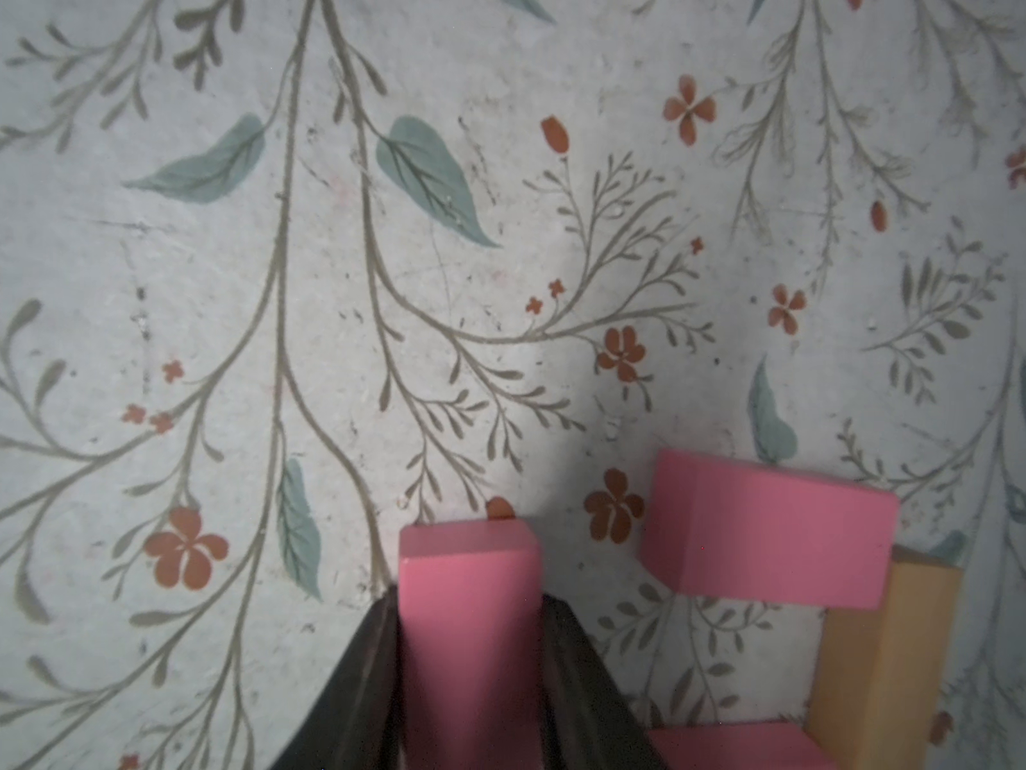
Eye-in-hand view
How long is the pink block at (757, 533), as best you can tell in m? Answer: 0.063 m
